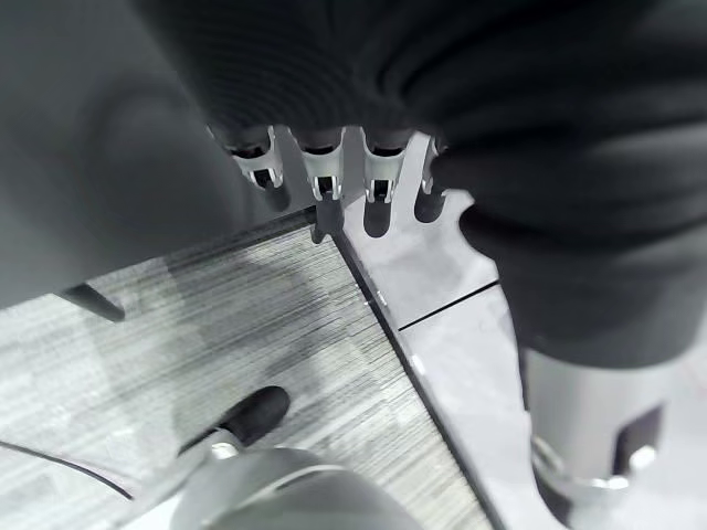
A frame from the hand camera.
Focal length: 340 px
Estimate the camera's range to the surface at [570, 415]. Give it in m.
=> The surface at [570, 415] sits about 0.086 m away.
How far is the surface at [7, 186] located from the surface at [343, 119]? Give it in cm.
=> I'd say 26.1 cm.
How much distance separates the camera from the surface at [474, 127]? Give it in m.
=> Approximately 0.061 m.
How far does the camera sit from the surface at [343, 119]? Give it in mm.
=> About 85 mm from the camera.
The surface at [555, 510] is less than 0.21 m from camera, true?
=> yes
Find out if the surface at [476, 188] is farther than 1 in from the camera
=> yes
